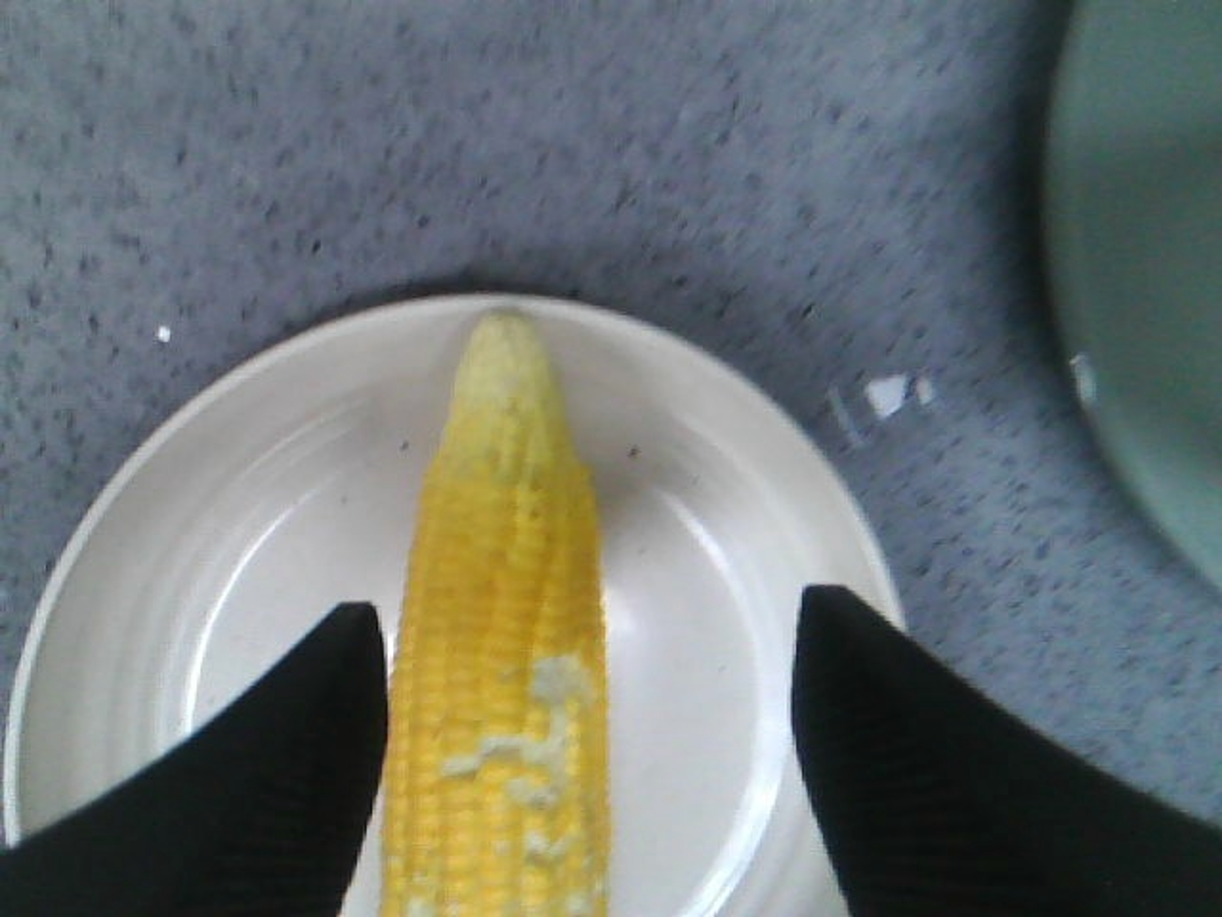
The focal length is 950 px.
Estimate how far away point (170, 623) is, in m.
0.211
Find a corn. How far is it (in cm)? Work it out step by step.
Location: (499, 820)
Edge pixels: (403, 614), (602, 614)
Size in the image = 602 - 403 = 199 px
Real size ≈ 4.0 cm
Distance from the camera = focal length · real size / size in the image = 950 · 4.0 / 199 = 19.1 cm
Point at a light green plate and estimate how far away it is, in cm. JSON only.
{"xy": [1135, 144], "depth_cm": 21.0}
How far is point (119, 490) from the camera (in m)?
0.194
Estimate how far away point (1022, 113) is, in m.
0.244
